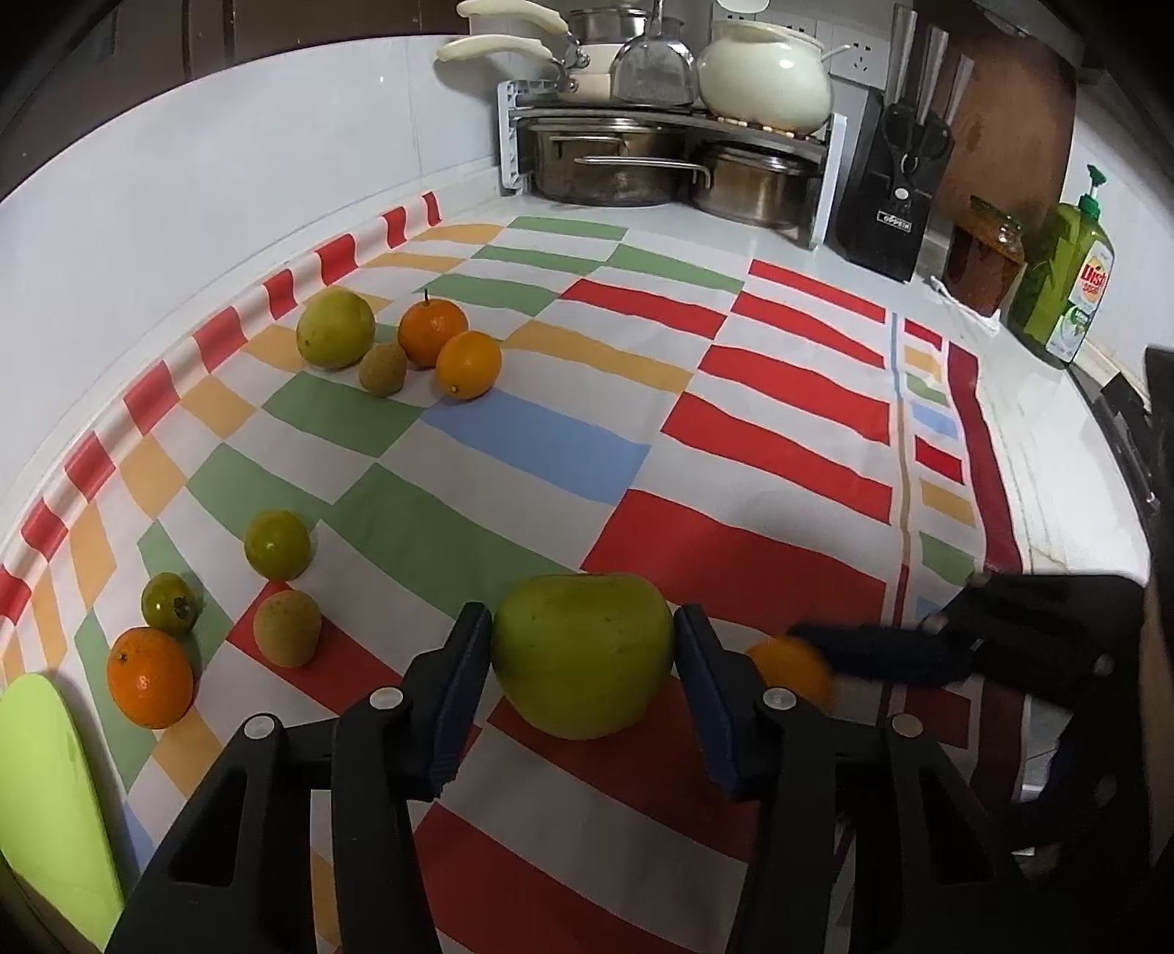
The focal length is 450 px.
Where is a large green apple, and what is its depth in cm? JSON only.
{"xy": [580, 643], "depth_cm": 9.9}
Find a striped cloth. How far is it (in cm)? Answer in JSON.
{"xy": [727, 428], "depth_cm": 20.7}
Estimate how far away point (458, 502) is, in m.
0.180
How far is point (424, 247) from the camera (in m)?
0.372
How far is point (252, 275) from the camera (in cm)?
27.2
